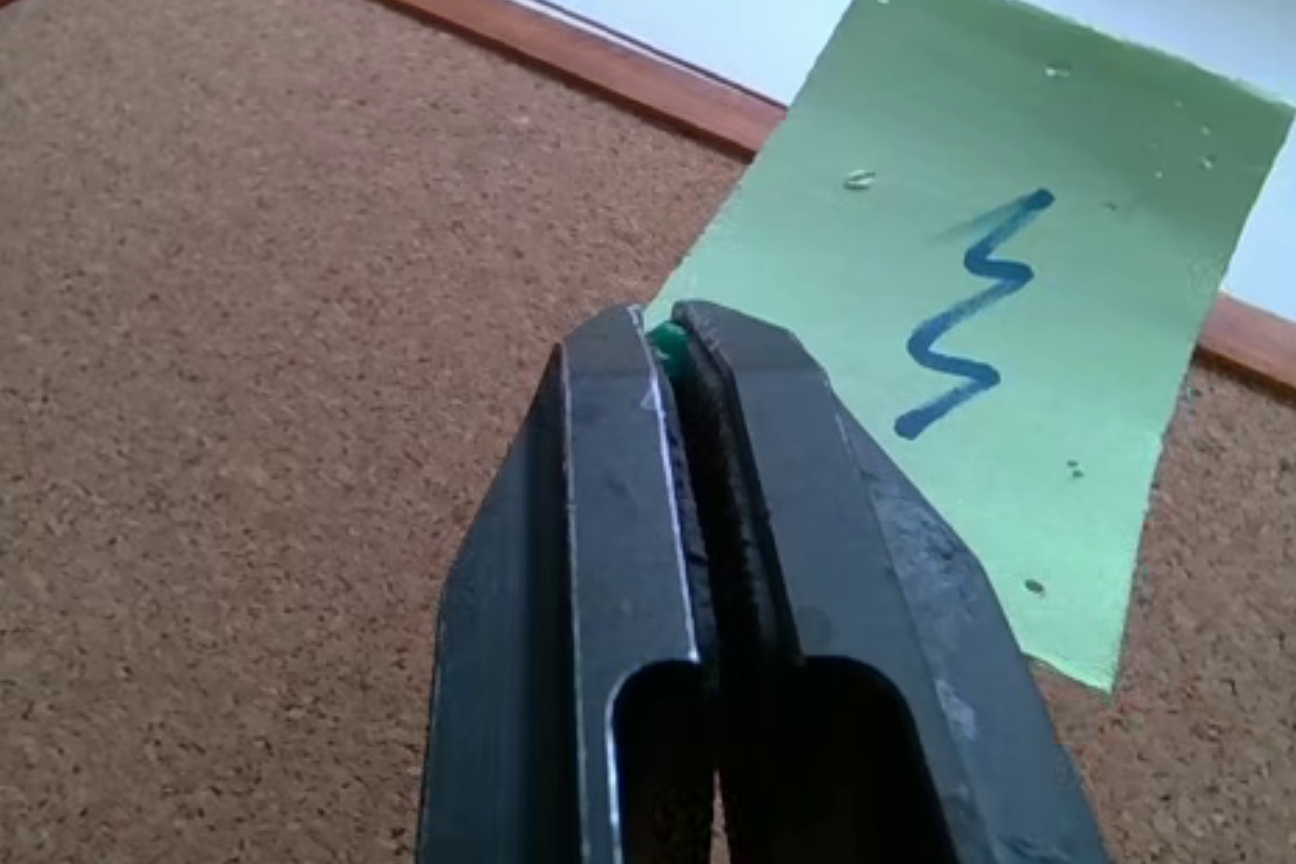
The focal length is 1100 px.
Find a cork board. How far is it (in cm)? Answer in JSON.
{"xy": [65, 561], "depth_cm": 17.0}
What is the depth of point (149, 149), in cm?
24.3
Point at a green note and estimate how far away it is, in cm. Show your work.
Pixel: (993, 207)
Endpoints: (713, 223), (1178, 387)
Span in the image = sqrt((1178 - 713)^2 + (387 - 223)^2) = 493 px
True span: about 5.4 cm
Distance from the camera = focal length * true span / span in the image = 1100 * 5.4 / 493 = 12.0 cm
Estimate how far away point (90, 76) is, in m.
0.263
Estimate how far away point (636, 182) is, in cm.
23.5
